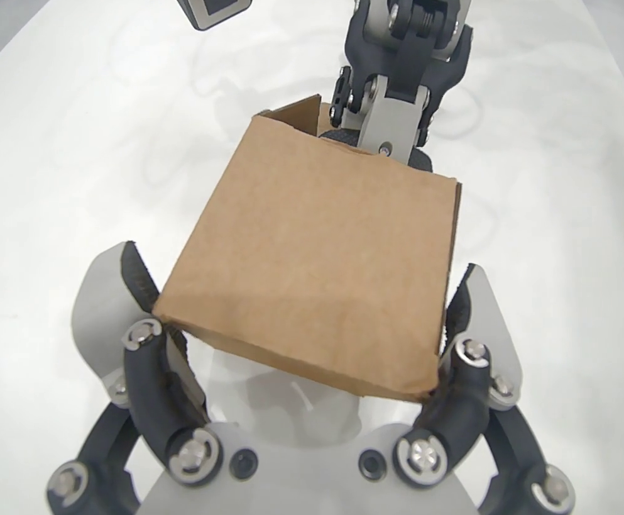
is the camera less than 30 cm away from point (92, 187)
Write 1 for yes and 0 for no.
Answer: 1
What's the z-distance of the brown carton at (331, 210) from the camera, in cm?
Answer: About 10.8 cm.
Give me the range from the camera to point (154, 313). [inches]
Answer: About 3.4 in.
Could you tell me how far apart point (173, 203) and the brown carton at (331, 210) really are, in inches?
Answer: About 4.9 in.
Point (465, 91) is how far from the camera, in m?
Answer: About 0.255 m.
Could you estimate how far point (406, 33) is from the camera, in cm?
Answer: About 9.9 cm.
